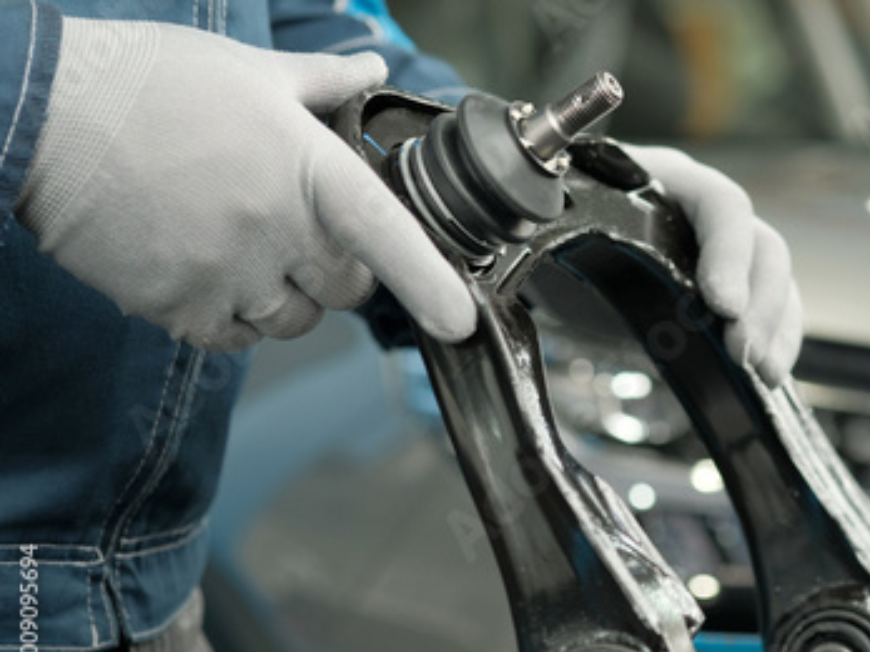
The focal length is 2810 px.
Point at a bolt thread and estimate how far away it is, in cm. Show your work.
Position in the image: (570, 114)
Endpoints: (530, 144), (618, 81)
Span in the image = √((618 - 530)² + (144 - 81)²) = 108 px
True span ≈ 4.2 cm
Depth = focal length · true span / span in the image = 2810 · 4.2 / 108 = 109.3 cm
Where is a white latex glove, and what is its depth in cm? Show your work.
Position in the image: (219, 189)
Endpoints: (48, 109), (475, 314)
Span in the image = √((475 - 48)² + (314 - 109)²) = 474 px
True span ≈ 18.7 cm
Depth = focal length · true span / span in the image = 2810 · 18.7 / 474 = 110.9 cm
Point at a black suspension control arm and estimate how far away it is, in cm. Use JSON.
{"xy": [577, 522], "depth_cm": 110.4}
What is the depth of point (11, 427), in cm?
127.3
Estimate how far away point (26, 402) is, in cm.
127.2
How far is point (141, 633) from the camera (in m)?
1.34
